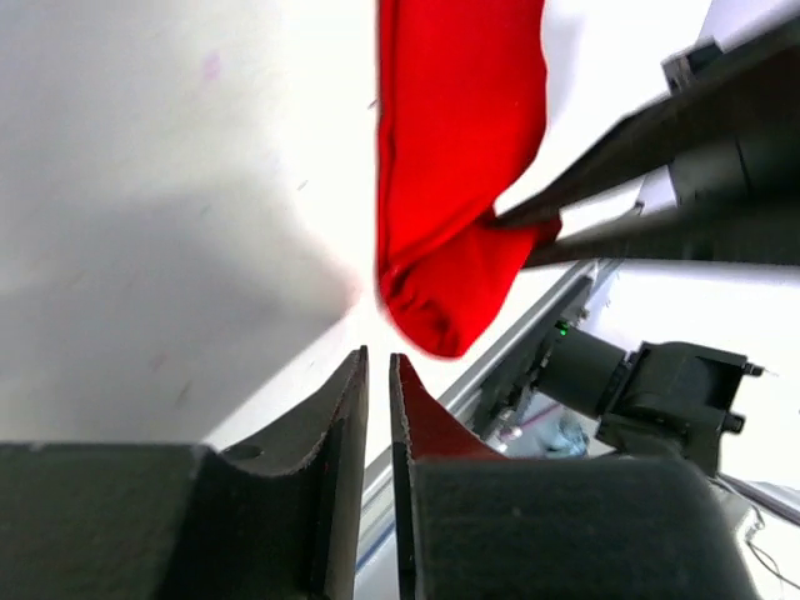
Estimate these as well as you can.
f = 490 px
> Looking down from my wrist, is the red sock at (463, 61) off to my left? Return a boolean.
False
> Looking down the gripper's axis, how far ahead of the tips is the red sock at (463, 61), in m?
0.072 m.
